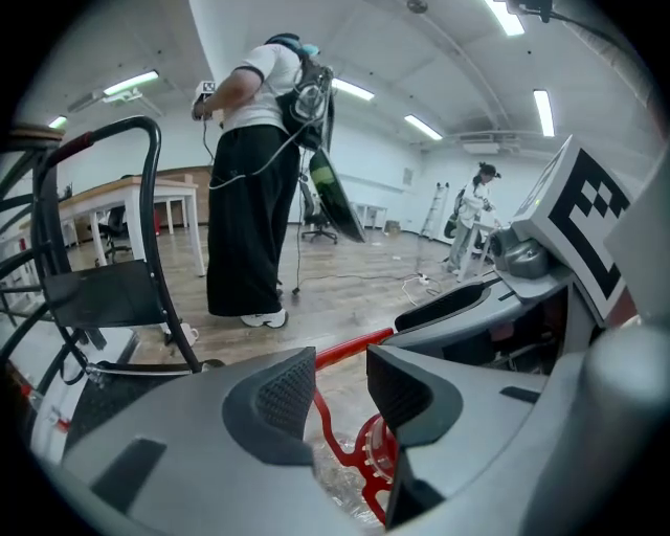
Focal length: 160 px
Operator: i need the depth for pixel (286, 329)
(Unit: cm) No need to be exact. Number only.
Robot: 79
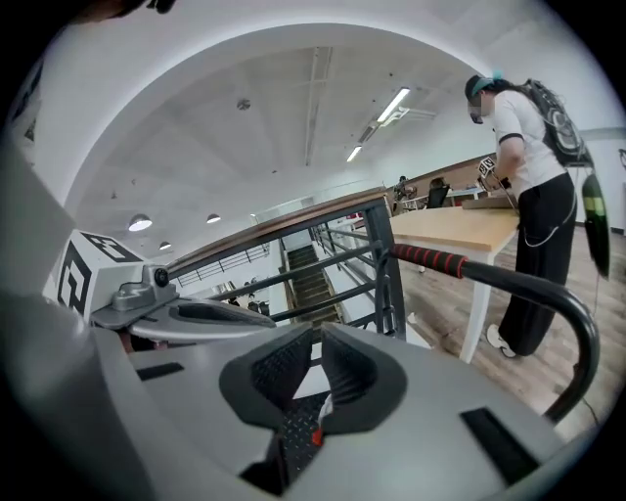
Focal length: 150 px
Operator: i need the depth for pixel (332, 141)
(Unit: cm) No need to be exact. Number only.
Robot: 420
